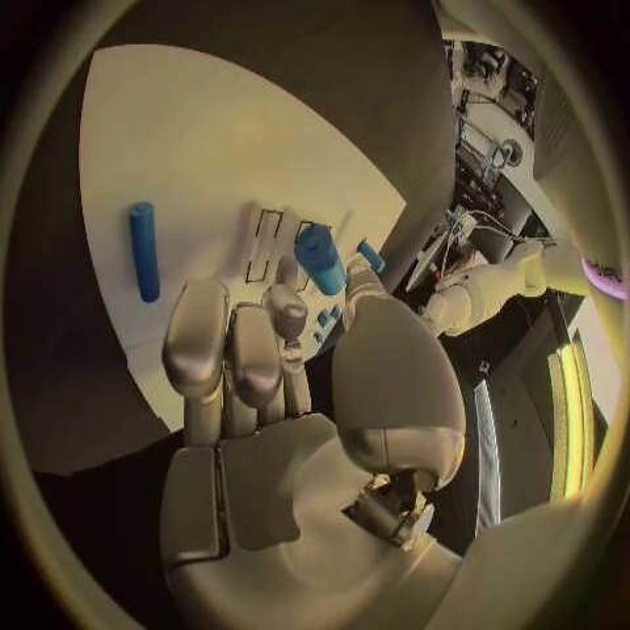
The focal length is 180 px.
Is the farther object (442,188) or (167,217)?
(442,188)

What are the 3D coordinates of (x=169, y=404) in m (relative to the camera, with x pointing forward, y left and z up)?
(0.182, 0.190, -0.098)

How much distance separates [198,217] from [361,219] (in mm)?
191

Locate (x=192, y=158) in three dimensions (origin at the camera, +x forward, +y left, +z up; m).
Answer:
(0.071, 0.066, 0.070)

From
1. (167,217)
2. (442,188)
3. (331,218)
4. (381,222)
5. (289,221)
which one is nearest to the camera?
(167,217)

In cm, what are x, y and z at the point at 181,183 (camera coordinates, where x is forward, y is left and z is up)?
(7.5, 7.4, 6.1)

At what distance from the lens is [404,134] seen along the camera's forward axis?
0.518ft

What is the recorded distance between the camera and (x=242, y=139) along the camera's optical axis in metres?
0.083

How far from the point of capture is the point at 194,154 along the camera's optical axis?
7.1 centimetres

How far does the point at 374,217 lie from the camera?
23.2cm

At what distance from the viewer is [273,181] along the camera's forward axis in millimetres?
115

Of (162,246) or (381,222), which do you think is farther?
(381,222)

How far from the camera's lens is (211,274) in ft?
0.427

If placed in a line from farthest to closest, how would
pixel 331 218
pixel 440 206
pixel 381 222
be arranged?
pixel 440 206 → pixel 381 222 → pixel 331 218

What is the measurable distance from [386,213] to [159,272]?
293 millimetres

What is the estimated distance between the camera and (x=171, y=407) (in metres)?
0.187

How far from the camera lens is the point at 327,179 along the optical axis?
0.468 feet

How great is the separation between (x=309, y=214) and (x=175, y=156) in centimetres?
11.7

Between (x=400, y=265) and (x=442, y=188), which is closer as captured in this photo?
(x=442, y=188)

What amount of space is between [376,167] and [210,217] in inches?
7.06

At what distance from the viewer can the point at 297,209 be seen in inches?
5.68

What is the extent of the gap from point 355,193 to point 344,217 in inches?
0.99

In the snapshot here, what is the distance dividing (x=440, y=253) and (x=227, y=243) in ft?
6.857
